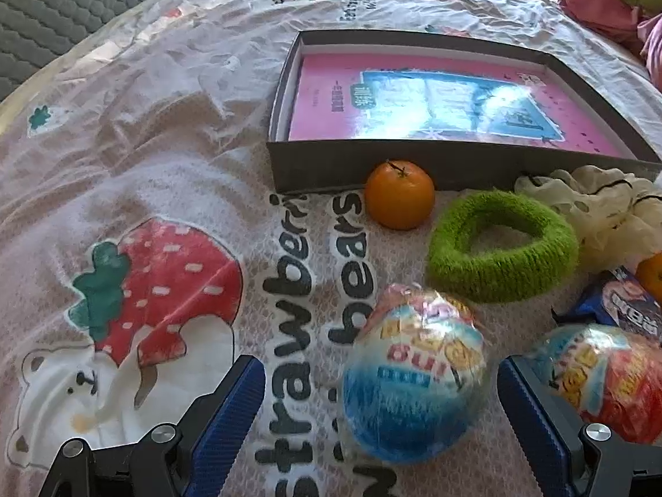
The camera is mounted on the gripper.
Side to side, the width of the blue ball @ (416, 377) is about 4.9 centimeters.
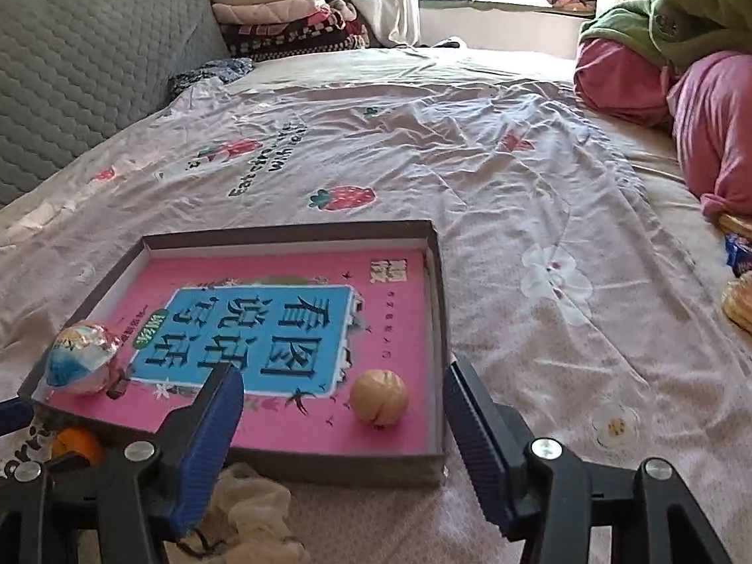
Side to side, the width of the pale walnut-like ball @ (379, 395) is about 3.3 centimeters.
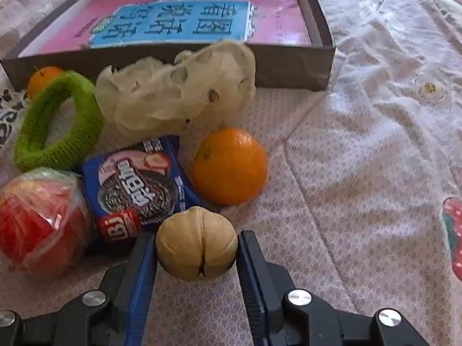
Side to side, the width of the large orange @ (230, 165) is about 3.9 centimeters.
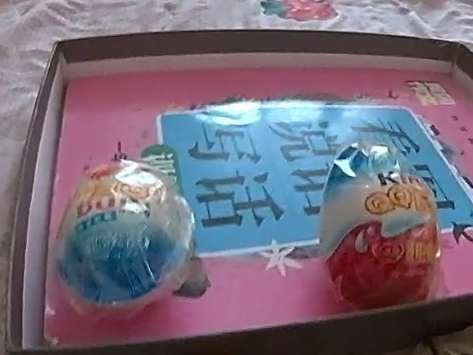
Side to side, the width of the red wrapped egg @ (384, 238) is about 4.5 centimeters.
